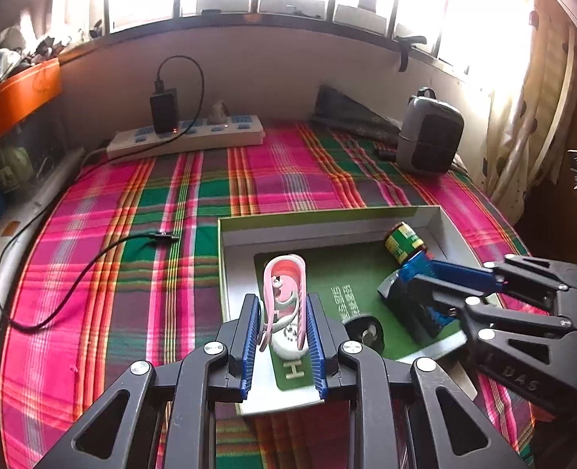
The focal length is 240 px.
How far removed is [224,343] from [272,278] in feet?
0.15

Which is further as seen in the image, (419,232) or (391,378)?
(419,232)

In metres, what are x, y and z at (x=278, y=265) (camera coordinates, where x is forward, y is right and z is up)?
(0.127, -0.005, -0.016)

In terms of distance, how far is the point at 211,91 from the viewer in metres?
0.37

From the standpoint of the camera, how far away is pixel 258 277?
0.20 metres

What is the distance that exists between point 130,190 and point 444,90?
685mm

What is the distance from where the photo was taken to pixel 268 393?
0.14m

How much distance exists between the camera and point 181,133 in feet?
1.03

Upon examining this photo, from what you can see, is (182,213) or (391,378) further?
(182,213)

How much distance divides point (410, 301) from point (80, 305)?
281 millimetres

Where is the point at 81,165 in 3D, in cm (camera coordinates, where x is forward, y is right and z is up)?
(29.9, -36.0, 12.3)

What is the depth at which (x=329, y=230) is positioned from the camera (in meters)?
0.23

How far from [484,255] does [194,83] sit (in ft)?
1.75

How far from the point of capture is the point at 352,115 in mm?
428

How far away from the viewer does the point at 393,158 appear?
387 millimetres

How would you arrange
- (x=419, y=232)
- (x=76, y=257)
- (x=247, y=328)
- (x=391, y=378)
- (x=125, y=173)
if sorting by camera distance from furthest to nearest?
(x=125, y=173), (x=419, y=232), (x=76, y=257), (x=247, y=328), (x=391, y=378)

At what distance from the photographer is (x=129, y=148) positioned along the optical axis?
0.30 meters

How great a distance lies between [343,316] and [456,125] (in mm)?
351

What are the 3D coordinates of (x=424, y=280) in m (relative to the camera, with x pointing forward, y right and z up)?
(0.128, 0.081, -0.027)

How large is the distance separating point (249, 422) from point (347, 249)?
0.557ft

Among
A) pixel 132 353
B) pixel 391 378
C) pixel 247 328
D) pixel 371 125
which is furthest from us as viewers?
pixel 371 125

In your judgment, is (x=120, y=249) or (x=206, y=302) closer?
(x=206, y=302)

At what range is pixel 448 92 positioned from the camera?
1.449ft
